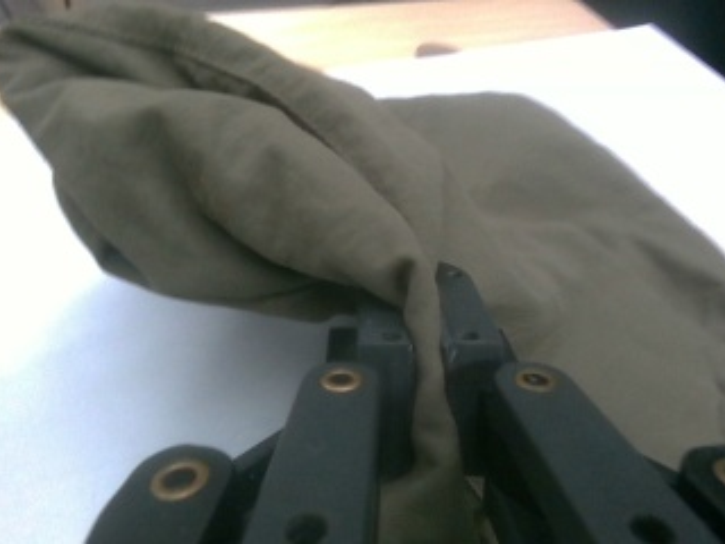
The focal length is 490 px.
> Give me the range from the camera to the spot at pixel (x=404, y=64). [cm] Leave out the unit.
31.3
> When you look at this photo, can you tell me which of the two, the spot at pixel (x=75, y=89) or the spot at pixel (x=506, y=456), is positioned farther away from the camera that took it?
spot at pixel (x=75, y=89)
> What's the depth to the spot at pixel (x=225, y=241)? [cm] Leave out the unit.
10.8
